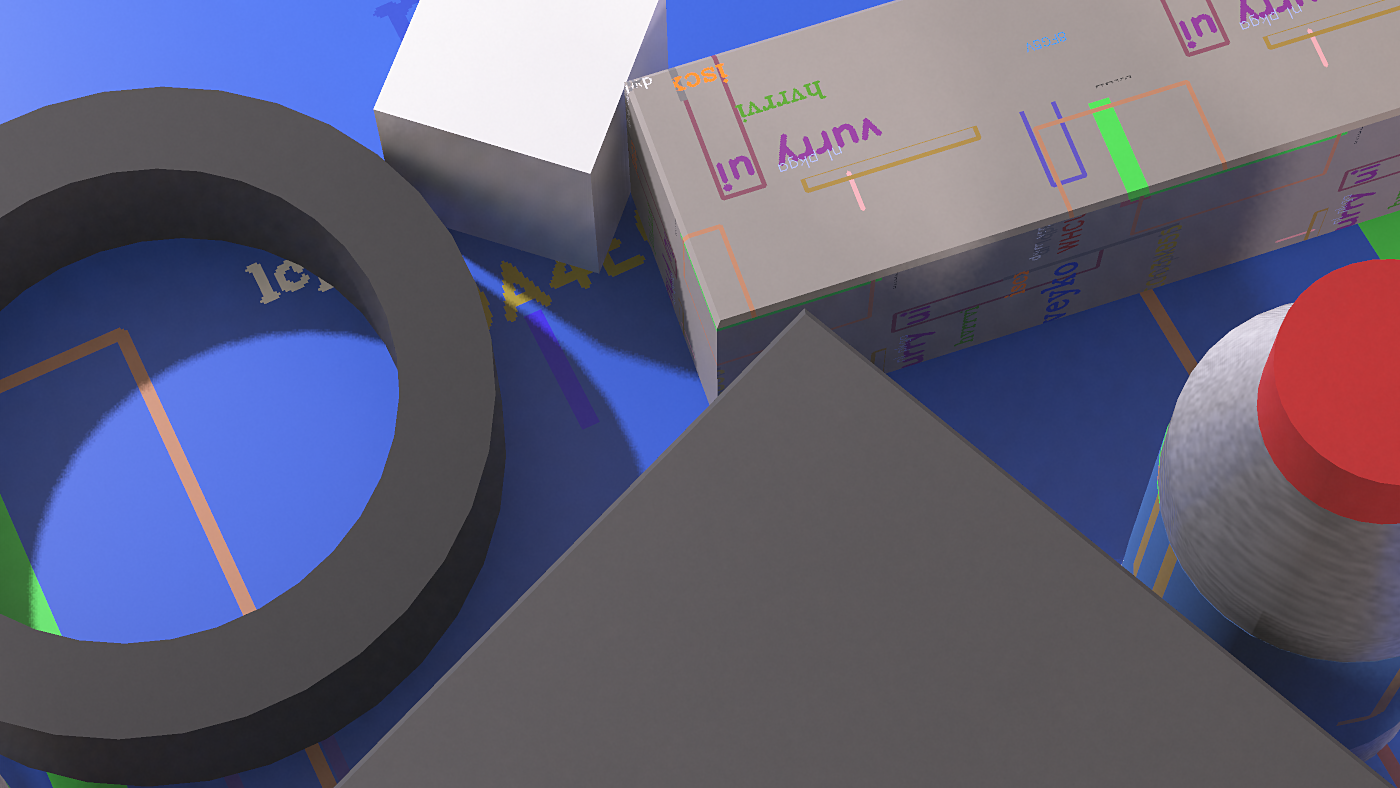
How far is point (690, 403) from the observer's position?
1.583ft

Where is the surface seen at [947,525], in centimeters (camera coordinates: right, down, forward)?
(3.0, 1.6, 38.1)

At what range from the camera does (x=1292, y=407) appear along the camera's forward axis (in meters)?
0.38

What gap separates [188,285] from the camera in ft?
1.61

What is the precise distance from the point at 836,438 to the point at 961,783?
0.152ft

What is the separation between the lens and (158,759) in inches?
17.61

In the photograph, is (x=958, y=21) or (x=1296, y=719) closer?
(x=1296, y=719)

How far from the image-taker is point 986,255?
455mm

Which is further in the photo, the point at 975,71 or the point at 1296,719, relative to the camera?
the point at 975,71

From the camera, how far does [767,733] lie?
0.37 m

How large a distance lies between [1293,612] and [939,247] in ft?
0.28

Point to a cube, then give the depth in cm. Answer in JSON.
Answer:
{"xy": [521, 117], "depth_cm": 46.4}

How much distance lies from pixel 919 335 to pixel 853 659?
4.28 inches

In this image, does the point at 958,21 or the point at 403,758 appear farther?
the point at 958,21

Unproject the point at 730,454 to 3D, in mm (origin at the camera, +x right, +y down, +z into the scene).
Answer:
(4, 7, 385)

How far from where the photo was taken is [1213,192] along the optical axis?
18.20 inches

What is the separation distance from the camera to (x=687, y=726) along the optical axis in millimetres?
371

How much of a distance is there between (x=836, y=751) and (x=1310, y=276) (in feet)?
0.52
